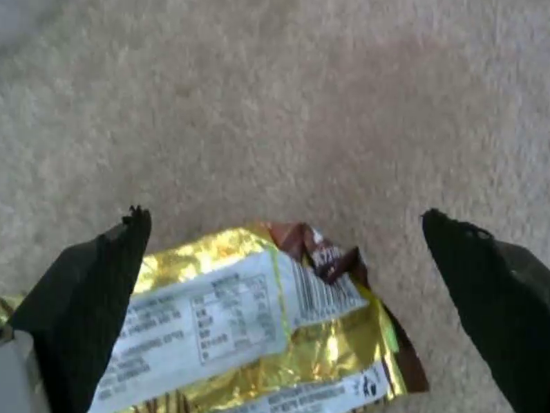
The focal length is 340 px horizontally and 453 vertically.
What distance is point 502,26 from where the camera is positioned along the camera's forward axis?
7.56 inches

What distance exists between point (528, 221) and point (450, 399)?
7.8 cm

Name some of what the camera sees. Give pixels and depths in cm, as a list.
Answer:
- wrapper (240, 333): 13.4 cm

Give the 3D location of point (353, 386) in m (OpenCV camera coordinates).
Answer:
(0.033, 0.056, 0.139)

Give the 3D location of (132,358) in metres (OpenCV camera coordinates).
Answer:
(-0.056, 0.045, 0.127)

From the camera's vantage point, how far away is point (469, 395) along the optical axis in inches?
5.96

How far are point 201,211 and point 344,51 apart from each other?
9.7cm

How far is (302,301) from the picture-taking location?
5.45 inches

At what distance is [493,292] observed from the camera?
91mm

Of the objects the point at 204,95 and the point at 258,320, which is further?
the point at 204,95

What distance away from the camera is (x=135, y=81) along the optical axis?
0.163 m

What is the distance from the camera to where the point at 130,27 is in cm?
16.8

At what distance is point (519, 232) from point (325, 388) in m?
0.115

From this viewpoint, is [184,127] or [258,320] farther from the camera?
[184,127]

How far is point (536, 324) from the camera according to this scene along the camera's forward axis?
0.078m

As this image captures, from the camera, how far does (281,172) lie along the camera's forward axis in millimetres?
162

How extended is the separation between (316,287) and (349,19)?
4.37 inches

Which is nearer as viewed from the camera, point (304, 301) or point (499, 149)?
point (304, 301)
